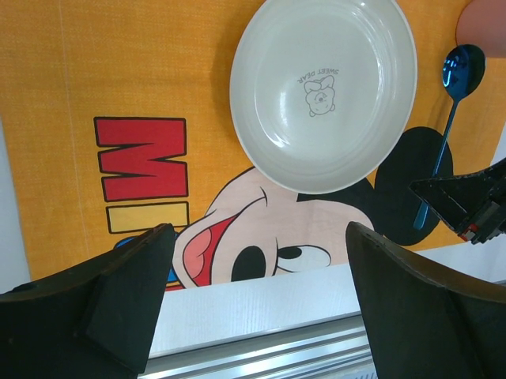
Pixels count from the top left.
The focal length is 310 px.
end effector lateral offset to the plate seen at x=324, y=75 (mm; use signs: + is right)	64
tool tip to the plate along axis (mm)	201
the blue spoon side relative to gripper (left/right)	right
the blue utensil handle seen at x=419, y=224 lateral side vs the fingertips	right
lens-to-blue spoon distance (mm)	336
